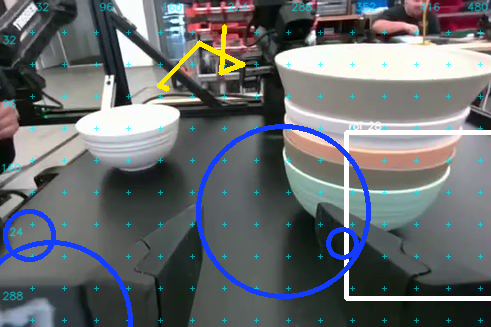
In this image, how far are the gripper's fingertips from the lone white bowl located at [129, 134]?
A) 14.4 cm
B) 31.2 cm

B) 31.2 cm

